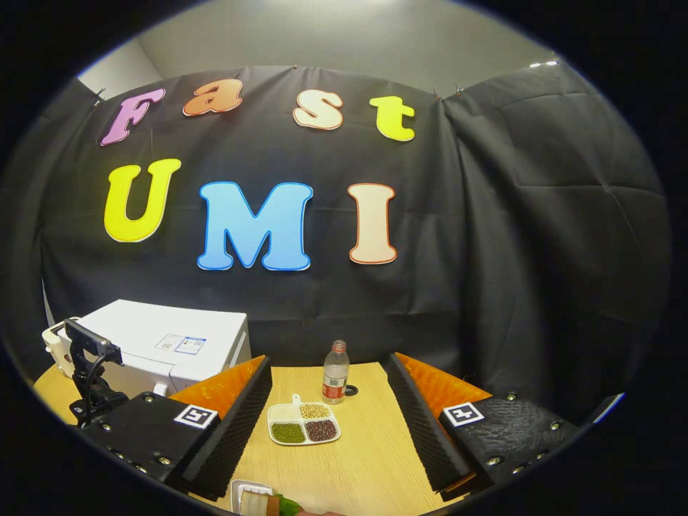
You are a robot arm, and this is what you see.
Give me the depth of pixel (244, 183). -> Approximately 613 mm
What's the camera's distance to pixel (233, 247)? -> Approximately 624 mm
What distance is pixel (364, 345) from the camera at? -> Approximately 743 mm
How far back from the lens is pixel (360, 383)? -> Approximately 580 mm
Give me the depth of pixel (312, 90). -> Approximately 646 mm
